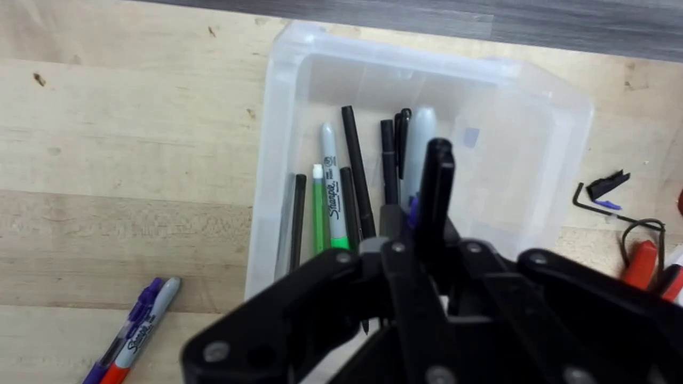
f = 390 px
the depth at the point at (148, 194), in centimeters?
29.2 centimeters.
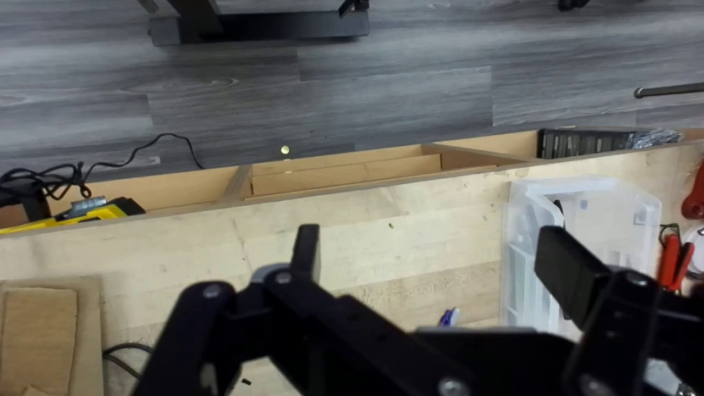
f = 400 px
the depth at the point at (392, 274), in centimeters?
57.6 centimeters.
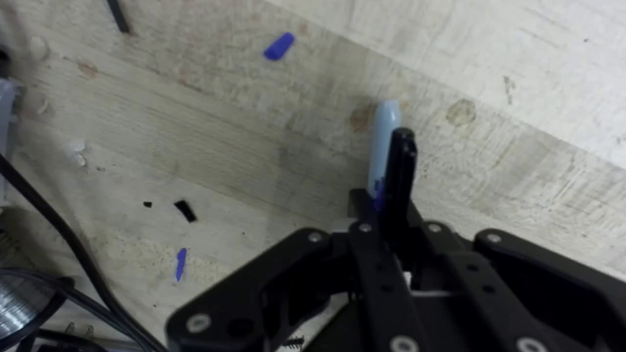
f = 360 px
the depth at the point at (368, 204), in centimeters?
14.9 centimeters.
